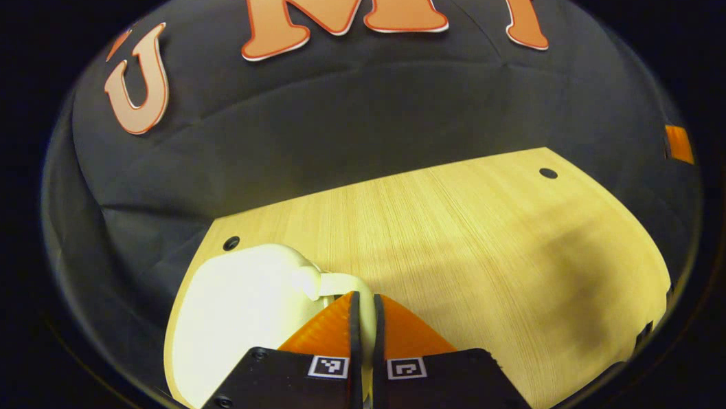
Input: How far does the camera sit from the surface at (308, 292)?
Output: around 16.0 cm
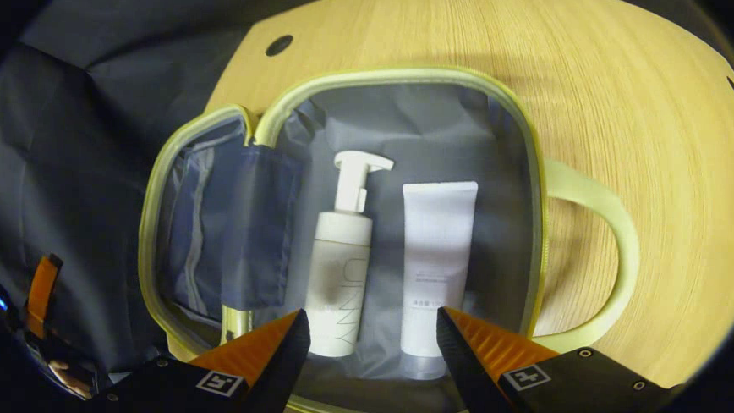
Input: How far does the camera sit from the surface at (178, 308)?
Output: around 26.5 cm
